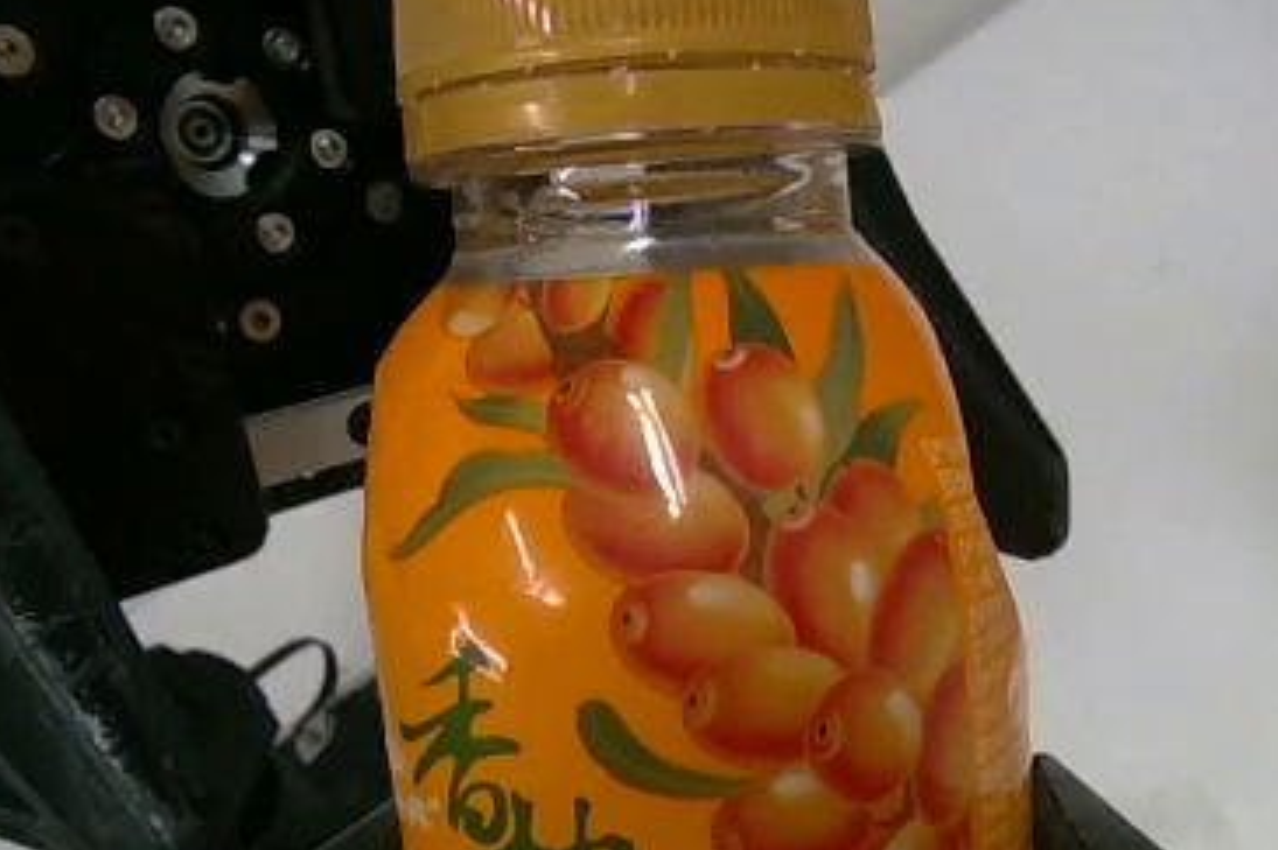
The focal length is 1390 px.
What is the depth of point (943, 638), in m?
0.110
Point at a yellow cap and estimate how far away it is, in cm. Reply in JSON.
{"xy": [603, 8], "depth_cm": 10.0}
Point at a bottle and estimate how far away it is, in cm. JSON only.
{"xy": [691, 603], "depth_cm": 10.2}
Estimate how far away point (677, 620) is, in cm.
10.2
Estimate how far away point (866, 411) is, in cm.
10.8
